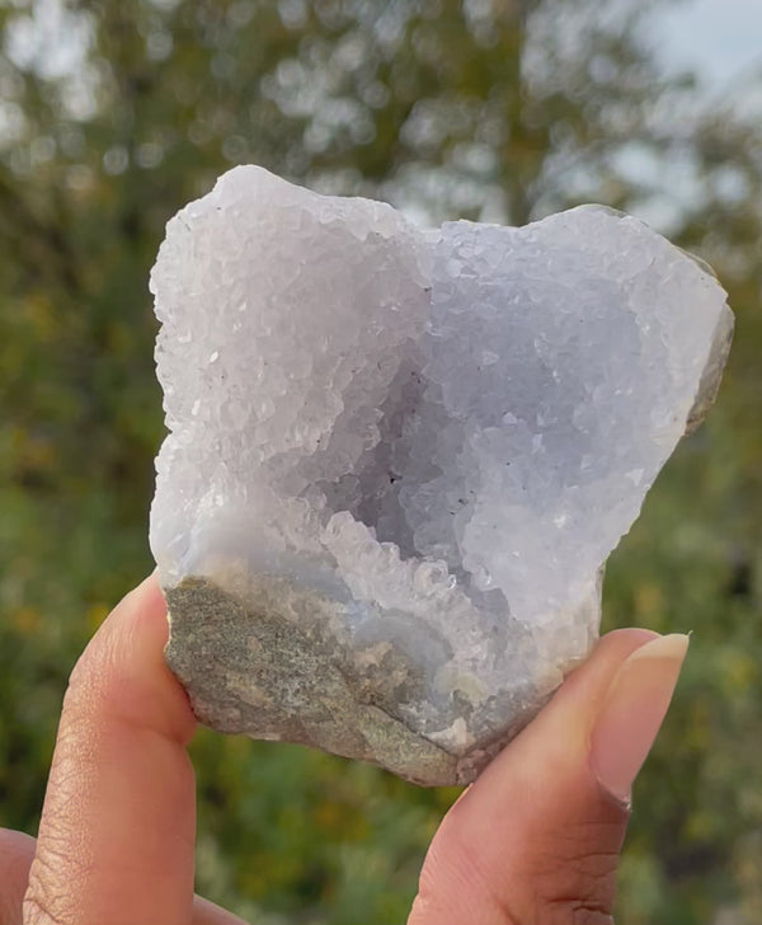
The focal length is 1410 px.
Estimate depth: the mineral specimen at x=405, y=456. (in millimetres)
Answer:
161 millimetres
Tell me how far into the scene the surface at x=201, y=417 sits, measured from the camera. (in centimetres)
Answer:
15.1 centimetres
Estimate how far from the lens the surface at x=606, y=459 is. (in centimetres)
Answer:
15.2 centimetres
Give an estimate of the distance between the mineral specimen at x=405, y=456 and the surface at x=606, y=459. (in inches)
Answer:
0.9 inches
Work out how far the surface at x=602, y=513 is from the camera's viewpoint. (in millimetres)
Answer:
151 millimetres
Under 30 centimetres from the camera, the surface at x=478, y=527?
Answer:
Yes
